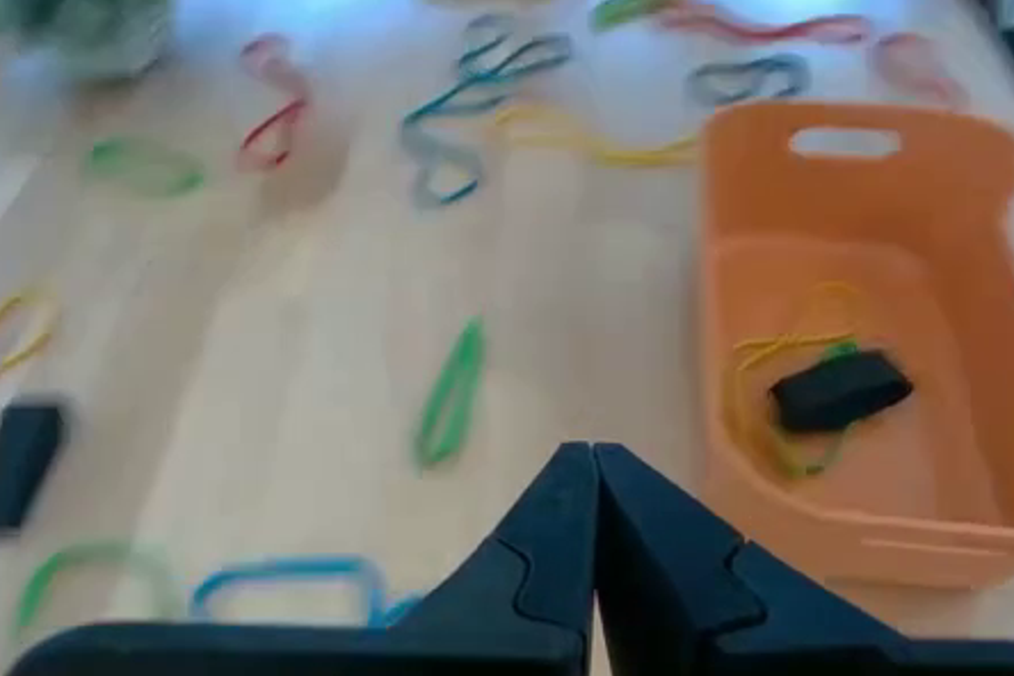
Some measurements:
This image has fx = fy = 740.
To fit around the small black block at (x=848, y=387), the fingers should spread 2.8 cm.
